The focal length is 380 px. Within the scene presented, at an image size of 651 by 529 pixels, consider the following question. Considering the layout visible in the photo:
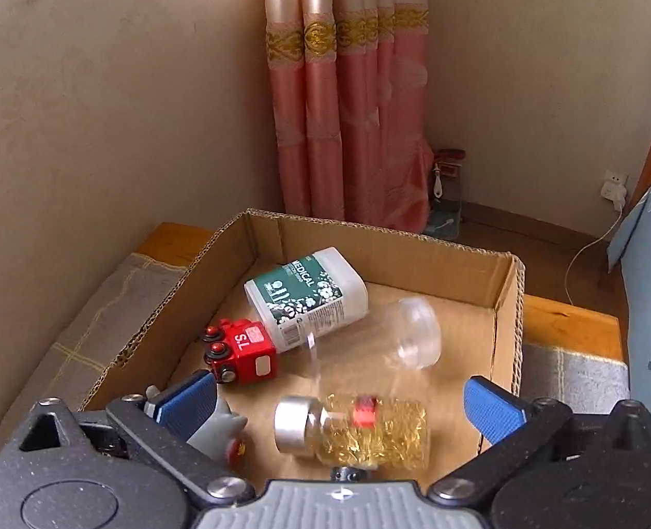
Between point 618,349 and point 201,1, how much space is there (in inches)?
25.74

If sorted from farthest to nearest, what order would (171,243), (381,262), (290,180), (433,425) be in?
(290,180) → (171,243) → (381,262) → (433,425)

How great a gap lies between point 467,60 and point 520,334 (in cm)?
105.2

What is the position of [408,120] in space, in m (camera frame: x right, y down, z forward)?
(0.197, -0.349, 0.871)

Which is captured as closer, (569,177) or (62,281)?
(62,281)

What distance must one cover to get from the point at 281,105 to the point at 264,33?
14.5cm

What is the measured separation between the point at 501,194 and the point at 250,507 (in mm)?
1357

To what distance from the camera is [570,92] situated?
0.90 metres

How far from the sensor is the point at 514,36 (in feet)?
2.88

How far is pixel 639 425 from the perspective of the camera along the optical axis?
0.06 m

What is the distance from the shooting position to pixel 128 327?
34.3cm

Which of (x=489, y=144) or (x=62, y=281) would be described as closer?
(x=62, y=281)

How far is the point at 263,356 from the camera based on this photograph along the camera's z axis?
10.46 inches

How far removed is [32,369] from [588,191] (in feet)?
4.78

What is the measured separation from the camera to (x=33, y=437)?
0.06 metres

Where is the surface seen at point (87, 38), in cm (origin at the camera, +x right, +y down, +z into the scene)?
(-25.2, -24.2, 29.6)

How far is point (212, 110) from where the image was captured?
1.735 feet

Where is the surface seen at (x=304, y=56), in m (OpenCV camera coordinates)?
(-0.034, -0.319, 0.530)

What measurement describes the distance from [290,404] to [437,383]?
0.12 metres

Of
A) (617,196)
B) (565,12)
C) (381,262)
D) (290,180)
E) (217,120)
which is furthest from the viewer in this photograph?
(617,196)

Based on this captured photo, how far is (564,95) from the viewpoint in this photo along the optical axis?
0.92 m

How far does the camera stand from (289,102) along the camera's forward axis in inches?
22.73

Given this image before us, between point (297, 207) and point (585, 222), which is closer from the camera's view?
point (297, 207)
